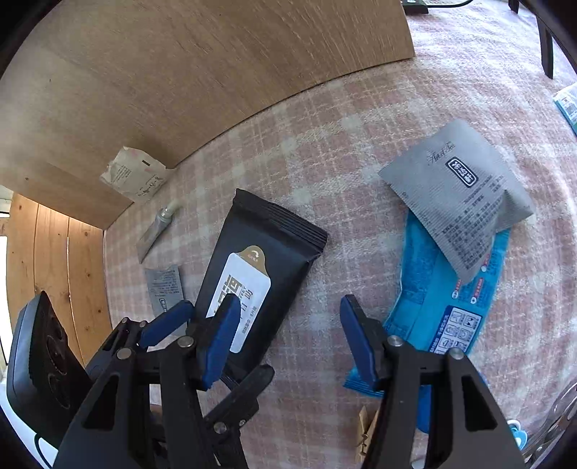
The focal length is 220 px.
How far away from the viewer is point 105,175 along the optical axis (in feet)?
0.56

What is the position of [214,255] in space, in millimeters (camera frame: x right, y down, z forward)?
(-53, 10, 151)

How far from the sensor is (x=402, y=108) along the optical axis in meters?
0.10

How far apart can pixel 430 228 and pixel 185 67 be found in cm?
19.5

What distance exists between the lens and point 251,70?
0.435ft

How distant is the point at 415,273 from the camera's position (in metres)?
0.09

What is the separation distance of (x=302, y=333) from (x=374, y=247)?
0.06 meters

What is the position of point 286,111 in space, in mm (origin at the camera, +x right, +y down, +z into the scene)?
(-2, -90, 135)

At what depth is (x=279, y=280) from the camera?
124 mm

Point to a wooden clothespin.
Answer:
[365, 429]

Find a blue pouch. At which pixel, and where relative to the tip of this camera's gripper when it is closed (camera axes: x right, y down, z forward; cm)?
[443,299], offset (7.1, -1.0, -4.7)

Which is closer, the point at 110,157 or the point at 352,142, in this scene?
the point at 352,142

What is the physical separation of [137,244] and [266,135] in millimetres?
208

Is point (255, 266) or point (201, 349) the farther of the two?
point (255, 266)

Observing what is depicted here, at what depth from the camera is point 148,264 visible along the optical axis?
211 mm

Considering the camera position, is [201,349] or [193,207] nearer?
[201,349]

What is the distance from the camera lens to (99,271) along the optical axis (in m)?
0.31

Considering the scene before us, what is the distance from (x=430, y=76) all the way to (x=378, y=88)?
3.8 cm

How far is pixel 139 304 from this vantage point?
22.7cm
